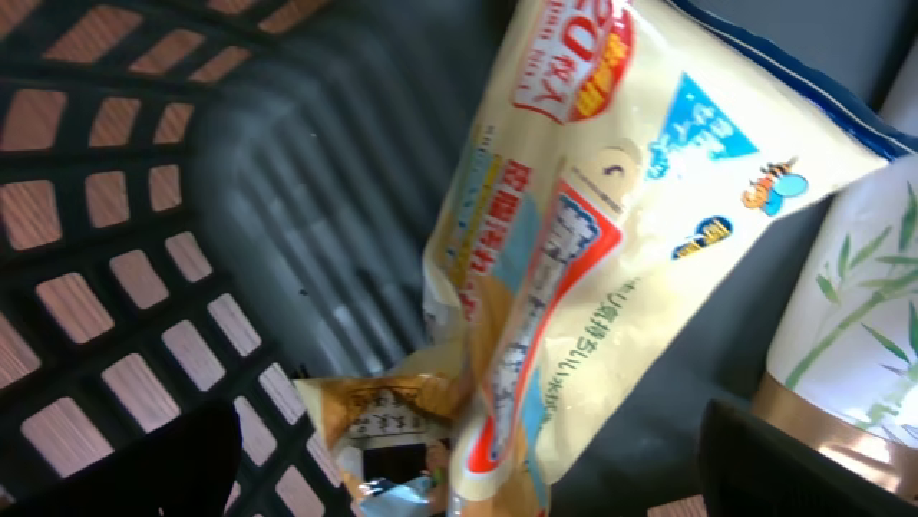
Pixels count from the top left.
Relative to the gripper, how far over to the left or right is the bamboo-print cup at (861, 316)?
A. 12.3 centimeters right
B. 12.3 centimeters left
A
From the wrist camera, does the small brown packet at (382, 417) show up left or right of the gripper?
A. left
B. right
A
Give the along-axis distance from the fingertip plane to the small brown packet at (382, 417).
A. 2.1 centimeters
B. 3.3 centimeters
B
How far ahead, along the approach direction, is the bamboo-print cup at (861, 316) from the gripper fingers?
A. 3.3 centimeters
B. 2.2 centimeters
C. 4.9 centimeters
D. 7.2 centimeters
C
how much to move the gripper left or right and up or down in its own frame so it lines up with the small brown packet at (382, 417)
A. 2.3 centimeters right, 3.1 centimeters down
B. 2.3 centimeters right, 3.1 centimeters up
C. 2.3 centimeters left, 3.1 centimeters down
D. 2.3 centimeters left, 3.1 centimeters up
C
